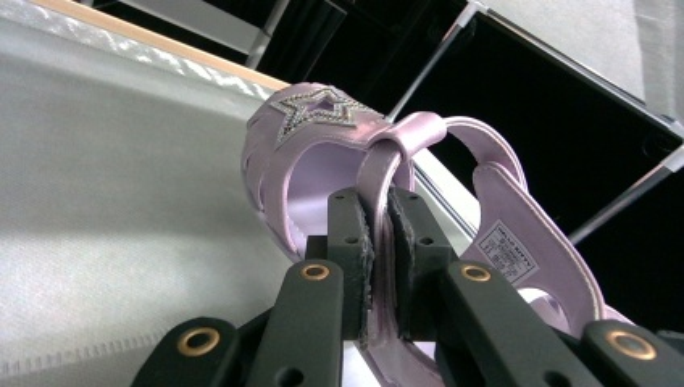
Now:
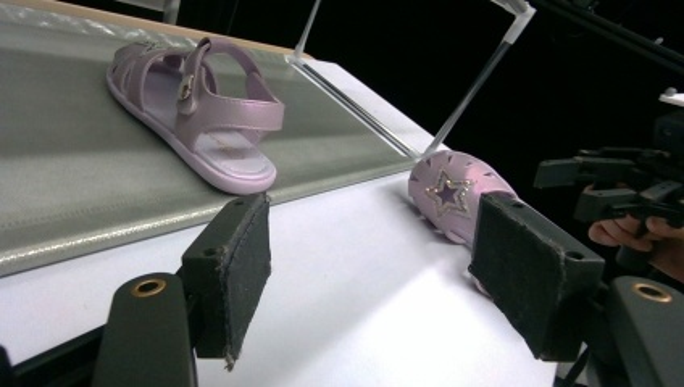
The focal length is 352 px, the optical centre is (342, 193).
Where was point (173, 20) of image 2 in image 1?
[254, 64]
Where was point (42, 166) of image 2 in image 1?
[82, 250]
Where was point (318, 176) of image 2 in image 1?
hidden
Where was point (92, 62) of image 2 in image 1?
[181, 106]
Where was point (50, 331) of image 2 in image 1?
out of view
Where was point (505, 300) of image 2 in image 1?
on the gripper
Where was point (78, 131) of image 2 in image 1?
[142, 197]
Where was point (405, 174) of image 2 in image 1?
hidden
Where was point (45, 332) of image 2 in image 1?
out of view
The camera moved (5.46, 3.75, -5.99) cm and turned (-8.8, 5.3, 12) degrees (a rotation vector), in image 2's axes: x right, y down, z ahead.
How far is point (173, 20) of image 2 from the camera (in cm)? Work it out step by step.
Same point in image 1: (254, 64)
Lens distortion: small
Corrected for the turn = (254, 64) rotated by (8.8, -5.3, -12) degrees = (177, 21)
Disparity in x = 177 - 173 = 4 px, too small to triangulate
Estimated depth ≈ 147.3 cm
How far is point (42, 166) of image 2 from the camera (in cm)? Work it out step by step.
Same point in image 1: (82, 250)
Lens distortion: small
Corrected for the turn = (82, 250) rotated by (8.8, -5.3, -12) degrees = (49, 257)
Disparity in y = 257 - 166 = 91 px
Pixels from centre = 257 - 193 = 64 px
Depth = (focal length · move down - pixels from centre · move ahead) / disparity = (352 · 3.75 - 64 · (-5.99)) / 91 = (1320 - (-383.36)) / 91 = 1703.36 / 91 = 18.7 cm
